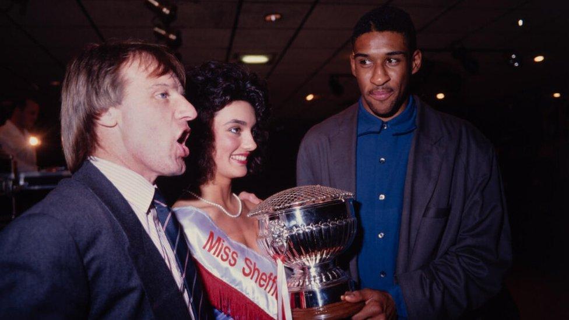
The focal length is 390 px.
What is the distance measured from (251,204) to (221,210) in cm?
30

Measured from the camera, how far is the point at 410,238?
1.50 m

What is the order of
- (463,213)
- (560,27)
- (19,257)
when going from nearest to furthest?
(19,257)
(463,213)
(560,27)

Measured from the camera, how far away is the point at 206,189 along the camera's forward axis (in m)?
1.84

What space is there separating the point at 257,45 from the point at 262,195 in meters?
4.07

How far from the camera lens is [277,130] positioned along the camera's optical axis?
14758 mm

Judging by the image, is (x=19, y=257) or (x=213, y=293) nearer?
(x=19, y=257)

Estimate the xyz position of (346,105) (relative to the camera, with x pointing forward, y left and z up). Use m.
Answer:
(11.12, -1.76, 1.54)

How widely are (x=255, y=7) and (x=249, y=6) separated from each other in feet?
0.28

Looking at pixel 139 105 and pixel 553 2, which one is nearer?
pixel 139 105

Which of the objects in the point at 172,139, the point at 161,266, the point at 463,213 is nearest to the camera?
the point at 161,266

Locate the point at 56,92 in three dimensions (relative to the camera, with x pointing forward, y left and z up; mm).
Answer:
(8250, 4789, 1423)

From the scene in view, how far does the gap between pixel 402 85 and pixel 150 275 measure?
3.99ft

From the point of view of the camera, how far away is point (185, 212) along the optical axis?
1.70m

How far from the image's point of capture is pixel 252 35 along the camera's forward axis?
5453mm

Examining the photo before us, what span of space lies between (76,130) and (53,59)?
5962 millimetres

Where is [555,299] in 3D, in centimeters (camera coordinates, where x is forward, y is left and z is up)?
(419, -289, -149)

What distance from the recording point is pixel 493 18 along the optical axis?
5.14 metres

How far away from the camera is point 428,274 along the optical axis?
1.43 m

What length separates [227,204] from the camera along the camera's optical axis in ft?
6.21

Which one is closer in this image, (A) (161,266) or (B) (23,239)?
(B) (23,239)

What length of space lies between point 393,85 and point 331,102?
9.25m

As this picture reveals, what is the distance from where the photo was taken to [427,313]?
1.39m
